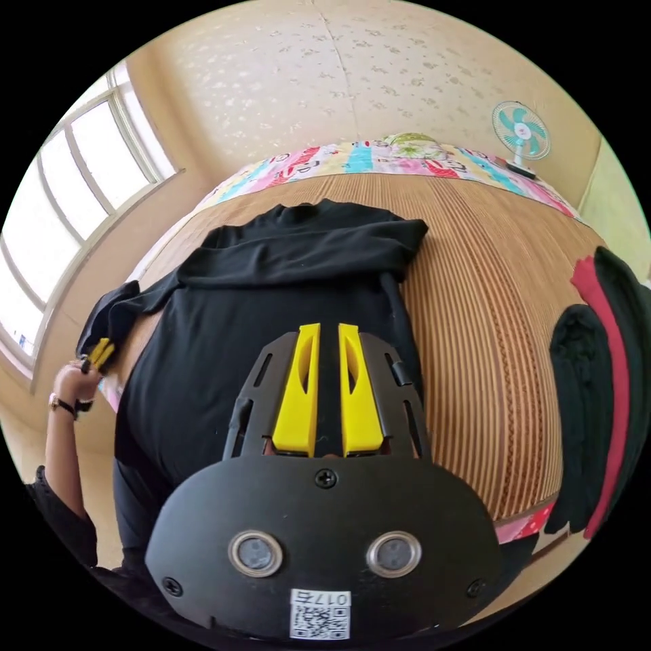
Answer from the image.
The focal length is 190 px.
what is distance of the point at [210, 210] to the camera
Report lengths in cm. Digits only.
65.1
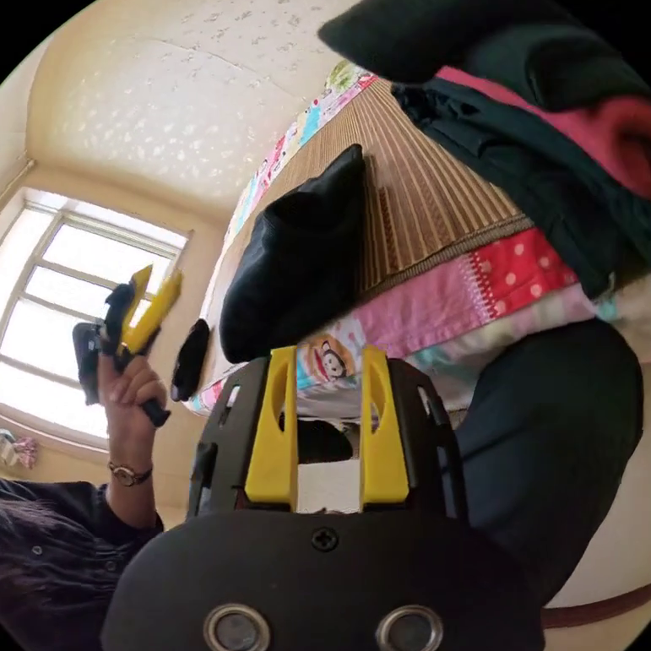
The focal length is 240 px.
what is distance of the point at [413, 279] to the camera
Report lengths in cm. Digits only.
20.8
